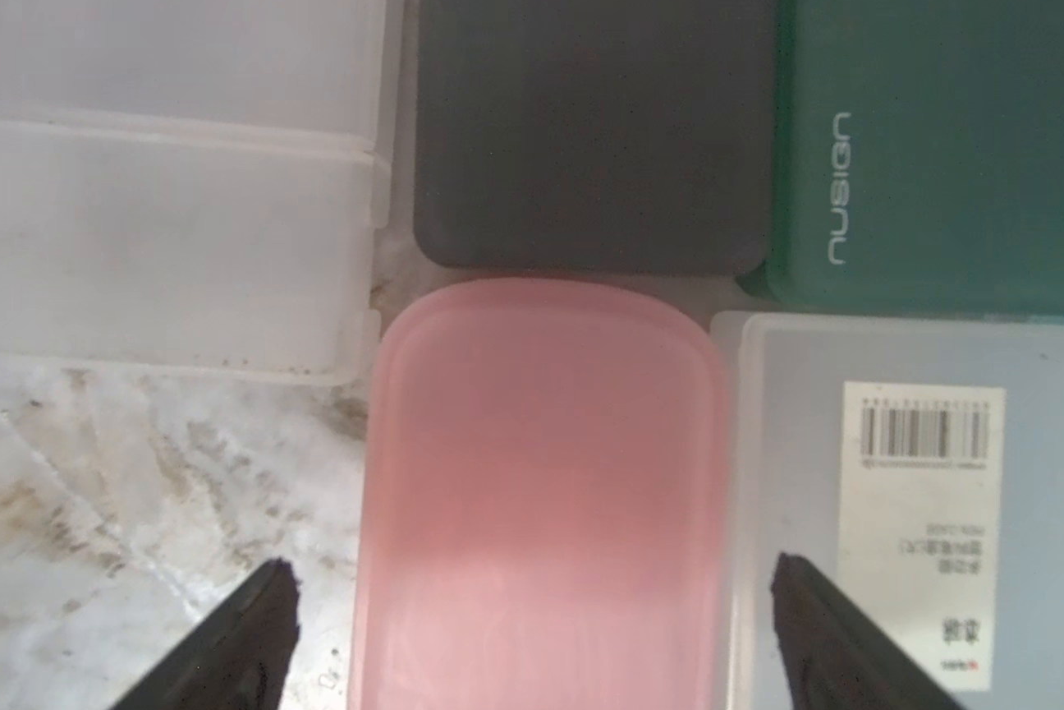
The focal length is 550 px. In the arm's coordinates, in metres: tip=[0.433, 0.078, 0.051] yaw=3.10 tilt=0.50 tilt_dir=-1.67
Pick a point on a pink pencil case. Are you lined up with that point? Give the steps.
Pink pencil case: pixel (543, 468)
Where the gripper would land: (537, 547)
Error right in the image ≈ 0.001 m
Error up in the image ≈ 0.014 m
Image right, in the arm's axes = (cos(yaw), sin(yaw)) = (cos(3.10), sin(3.10)) = (-0.999, 0.042)
Image up, in the arm's axes = (-sin(yaw), cos(yaw)) = (-0.042, -0.999)
Move = error right × image right + error up × image up = 0.001 × (-0.999, 0.042) + 0.014 × (-0.042, -0.999) = (-0.002, -0.014) m
Target = tip + move = (0.433, 0.078) + (-0.002, -0.014) = (0.431, 0.064) m
Length of the move = √((-0.002)² + (-0.014)²) = 0.014 m
Lined up (within 0.02 m)? 0.014 < 0.02, so yes
